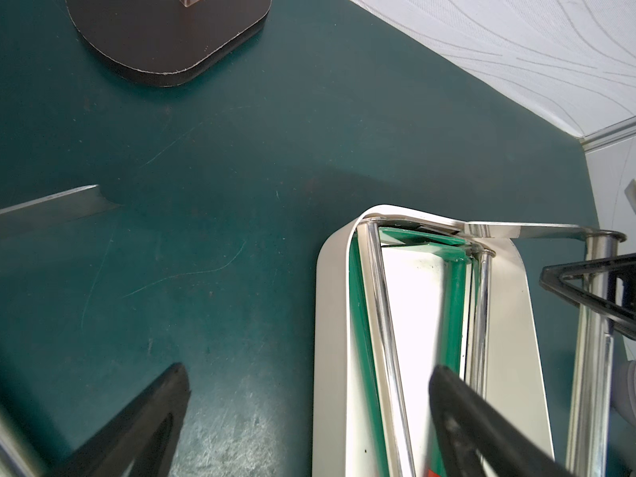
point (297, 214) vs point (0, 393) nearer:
Point (0, 393).
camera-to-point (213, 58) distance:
26.4cm.
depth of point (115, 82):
23.3cm.
